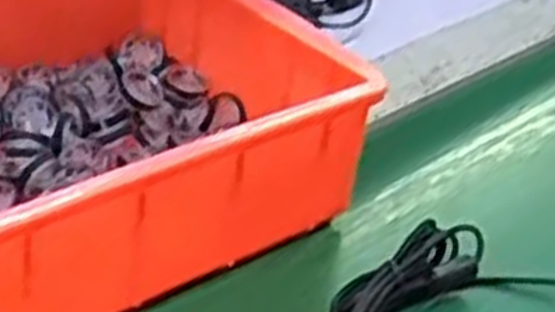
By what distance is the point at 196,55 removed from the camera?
634 mm

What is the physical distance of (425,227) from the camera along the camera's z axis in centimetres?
54.0

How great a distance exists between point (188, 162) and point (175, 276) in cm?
5.7

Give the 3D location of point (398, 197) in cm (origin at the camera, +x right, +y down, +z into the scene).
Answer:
(6.6, 2.3, 59.7)

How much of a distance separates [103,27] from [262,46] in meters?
0.110

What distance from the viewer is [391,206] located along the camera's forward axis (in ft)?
1.949

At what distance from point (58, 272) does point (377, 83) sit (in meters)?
0.178

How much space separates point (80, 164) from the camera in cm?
55.1

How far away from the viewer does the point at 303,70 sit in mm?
562

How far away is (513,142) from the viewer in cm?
67.0

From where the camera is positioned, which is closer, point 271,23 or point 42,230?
point 42,230

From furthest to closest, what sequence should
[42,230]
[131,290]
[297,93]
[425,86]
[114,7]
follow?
[425,86]
[114,7]
[297,93]
[131,290]
[42,230]

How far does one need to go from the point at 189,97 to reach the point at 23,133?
98 millimetres

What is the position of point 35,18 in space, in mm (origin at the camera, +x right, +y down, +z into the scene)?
(-135, -77, 602)

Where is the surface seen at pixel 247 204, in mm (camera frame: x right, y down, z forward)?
(-14, 23, 502)

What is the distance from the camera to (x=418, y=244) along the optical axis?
20.85 inches

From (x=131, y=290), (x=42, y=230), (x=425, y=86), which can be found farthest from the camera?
(x=425, y=86)

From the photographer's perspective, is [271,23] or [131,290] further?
[271,23]

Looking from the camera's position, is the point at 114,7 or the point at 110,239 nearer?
the point at 110,239

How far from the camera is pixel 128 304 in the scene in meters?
0.479

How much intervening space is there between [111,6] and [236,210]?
0.634 feet

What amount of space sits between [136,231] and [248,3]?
16.7cm

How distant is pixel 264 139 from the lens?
1.616ft
